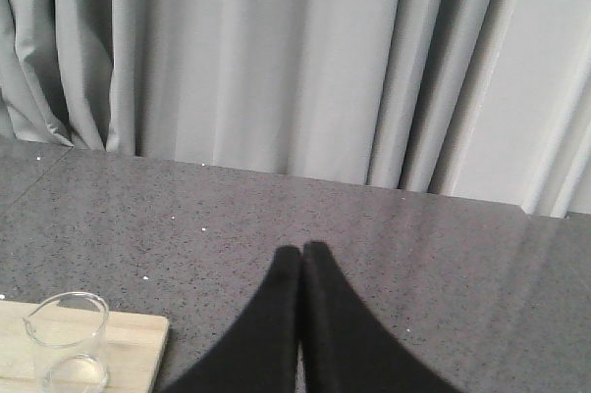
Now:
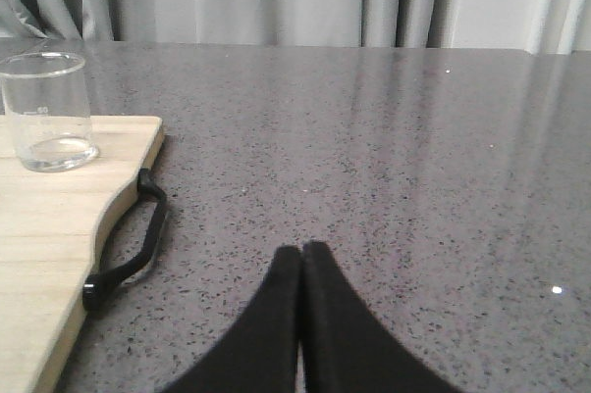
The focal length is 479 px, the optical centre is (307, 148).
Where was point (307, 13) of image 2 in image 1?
[320, 147]
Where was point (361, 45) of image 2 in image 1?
[367, 182]
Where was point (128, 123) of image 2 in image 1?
[138, 328]
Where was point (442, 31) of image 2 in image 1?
[444, 179]
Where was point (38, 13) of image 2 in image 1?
[68, 122]
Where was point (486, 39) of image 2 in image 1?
[486, 190]
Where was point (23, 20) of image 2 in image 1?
[52, 130]
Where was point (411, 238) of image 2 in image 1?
out of view
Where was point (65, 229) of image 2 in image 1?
out of view
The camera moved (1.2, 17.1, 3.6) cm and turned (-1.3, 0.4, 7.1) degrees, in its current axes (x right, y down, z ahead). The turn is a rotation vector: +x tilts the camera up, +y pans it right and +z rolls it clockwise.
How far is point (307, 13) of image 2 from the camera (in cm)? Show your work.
In image 1: (320, 147)
Lens distortion: small
Corrected for the turn = (320, 147) rotated by (1.3, -0.4, -7.1) degrees = (316, 135)
Disparity in y = 135 - 13 = 122 px
Pixels from centre = 135 - 148 = -13 px
Depth = (focal length · move down - pixels from centre · move ahead) / disparity = (479 · 17.1 - (-13) · 3.6) / 122 = (8190.9 - (-46.8)) / 122 = 8237.7 / 122 = 67.5 cm
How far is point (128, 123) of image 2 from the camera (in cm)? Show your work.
In image 1: (138, 328)
Lens distortion: small
Corrected for the turn = (138, 328) rotated by (1.3, -0.4, -7.1) degrees = (158, 336)
Disparity in y = 336 - 123 = 213 px
Pixels from centre = 336 - 148 = 188 px
Depth = (focal length · move down - pixels from centre · move ahead) / disparity = (479 · 17.1 - 188 · 3.6) / 213 = (8190.9 - 676.8) / 213 = 7514.1 / 213 = 35.3 cm
